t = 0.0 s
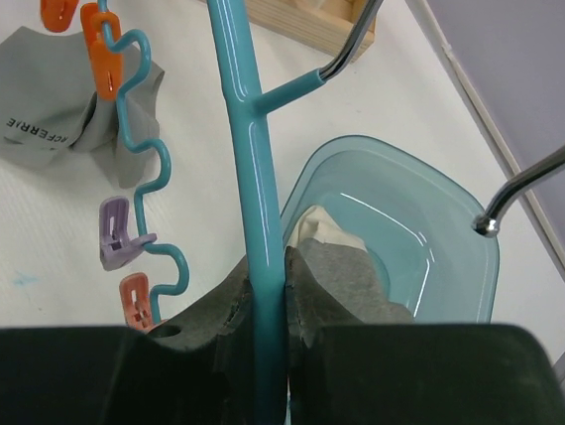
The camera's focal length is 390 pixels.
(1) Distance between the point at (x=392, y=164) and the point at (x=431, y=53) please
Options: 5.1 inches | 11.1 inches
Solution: 11.1 inches
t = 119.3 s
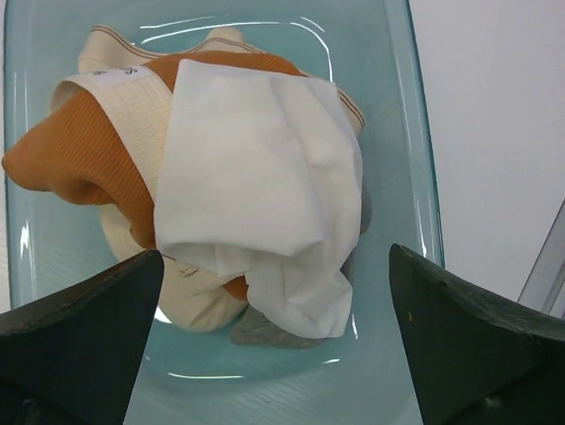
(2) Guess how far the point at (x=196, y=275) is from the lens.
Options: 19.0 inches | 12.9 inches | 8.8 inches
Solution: 8.8 inches
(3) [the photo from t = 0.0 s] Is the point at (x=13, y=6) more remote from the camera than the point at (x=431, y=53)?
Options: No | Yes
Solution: No
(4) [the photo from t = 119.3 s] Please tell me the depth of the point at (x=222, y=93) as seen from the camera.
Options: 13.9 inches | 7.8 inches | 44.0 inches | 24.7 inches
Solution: 7.8 inches
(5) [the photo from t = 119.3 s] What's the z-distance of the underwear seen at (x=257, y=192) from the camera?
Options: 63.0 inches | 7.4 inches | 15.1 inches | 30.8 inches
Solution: 7.4 inches
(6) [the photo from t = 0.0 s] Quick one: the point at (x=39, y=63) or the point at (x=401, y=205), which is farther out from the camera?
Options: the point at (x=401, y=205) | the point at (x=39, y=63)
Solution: the point at (x=401, y=205)
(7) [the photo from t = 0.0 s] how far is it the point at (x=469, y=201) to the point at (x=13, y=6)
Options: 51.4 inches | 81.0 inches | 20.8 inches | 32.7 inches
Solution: 20.8 inches
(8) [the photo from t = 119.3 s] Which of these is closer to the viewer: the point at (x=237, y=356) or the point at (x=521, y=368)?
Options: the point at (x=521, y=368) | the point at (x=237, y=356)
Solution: the point at (x=521, y=368)
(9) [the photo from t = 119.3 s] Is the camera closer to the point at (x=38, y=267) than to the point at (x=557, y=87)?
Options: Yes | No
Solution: Yes
